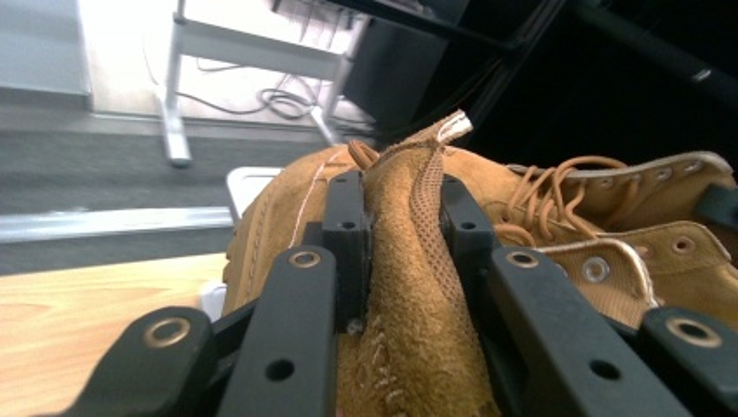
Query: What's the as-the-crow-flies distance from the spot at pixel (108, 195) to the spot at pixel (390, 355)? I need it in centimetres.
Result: About 135.7 centimetres, straight-line.
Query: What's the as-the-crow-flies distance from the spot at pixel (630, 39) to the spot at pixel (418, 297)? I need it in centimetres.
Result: About 140.8 centimetres, straight-line.
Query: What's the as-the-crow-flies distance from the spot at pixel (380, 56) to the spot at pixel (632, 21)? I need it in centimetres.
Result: About 105.9 centimetres, straight-line.
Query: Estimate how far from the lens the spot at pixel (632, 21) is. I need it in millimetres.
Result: 1172 millimetres or so.
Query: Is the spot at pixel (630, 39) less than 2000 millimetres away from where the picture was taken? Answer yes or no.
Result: Yes.
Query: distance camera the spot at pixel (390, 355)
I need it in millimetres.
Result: It's about 72 millimetres away.
